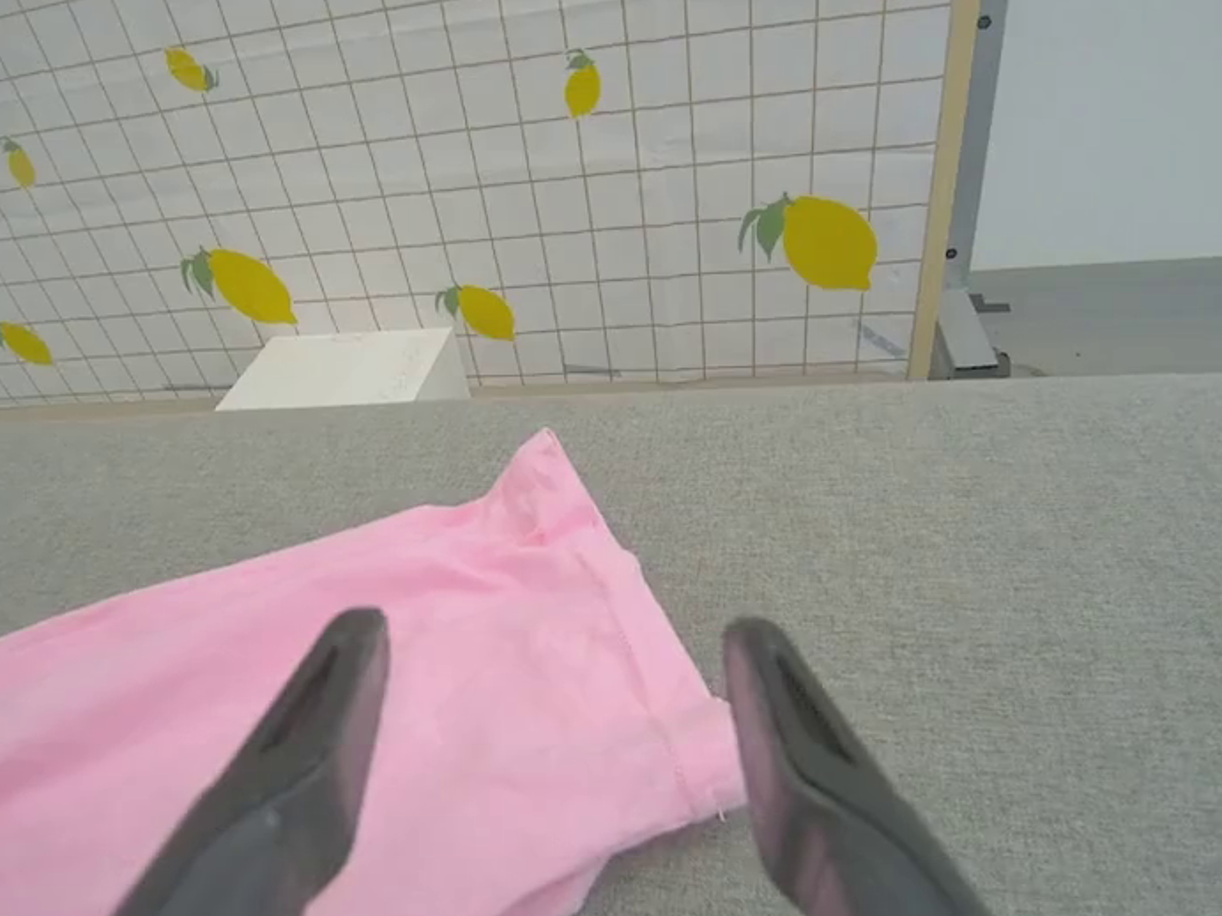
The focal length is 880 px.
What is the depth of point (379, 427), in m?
0.39
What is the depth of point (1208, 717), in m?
0.21
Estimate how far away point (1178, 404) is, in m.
0.31
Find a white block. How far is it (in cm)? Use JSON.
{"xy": [379, 368], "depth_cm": 88.6}
